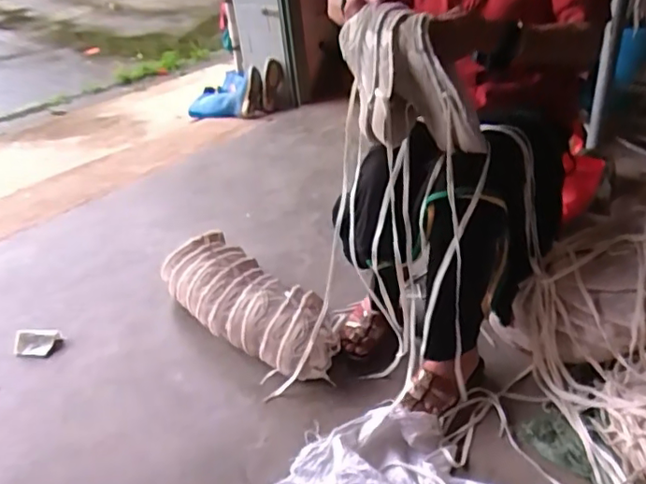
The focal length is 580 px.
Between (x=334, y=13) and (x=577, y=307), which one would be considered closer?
(x=577, y=307)

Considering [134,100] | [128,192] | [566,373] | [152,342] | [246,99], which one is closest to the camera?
[566,373]

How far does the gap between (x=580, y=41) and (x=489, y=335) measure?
63.4cm

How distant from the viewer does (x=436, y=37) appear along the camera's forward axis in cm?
90.8

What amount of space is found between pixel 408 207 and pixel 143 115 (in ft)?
6.055

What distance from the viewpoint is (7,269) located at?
1564mm

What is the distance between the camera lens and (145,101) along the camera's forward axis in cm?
258.0

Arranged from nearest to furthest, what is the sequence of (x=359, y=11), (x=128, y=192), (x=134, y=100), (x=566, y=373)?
(x=359, y=11) < (x=566, y=373) < (x=128, y=192) < (x=134, y=100)

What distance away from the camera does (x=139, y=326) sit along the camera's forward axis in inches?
54.25

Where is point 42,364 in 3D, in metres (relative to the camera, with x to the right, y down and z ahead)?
(-0.607, 0.267, 1.295)

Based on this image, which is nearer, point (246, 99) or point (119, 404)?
point (119, 404)

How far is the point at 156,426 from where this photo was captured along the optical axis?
1.144m

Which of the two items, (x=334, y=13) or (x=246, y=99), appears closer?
(x=334, y=13)

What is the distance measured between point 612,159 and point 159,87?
2025 millimetres

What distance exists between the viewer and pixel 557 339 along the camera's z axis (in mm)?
1042

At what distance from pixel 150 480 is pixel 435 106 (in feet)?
2.627

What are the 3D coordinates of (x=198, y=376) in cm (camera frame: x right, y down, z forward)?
(-26.4, 28.6, 125.4)

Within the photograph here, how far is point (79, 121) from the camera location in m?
2.489

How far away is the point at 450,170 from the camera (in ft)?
2.851

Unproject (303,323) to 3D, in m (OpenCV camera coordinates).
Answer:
(-0.039, 0.164, 1.169)

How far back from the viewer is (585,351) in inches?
40.13

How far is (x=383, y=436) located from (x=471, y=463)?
17.1cm

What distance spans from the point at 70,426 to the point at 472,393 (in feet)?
2.563
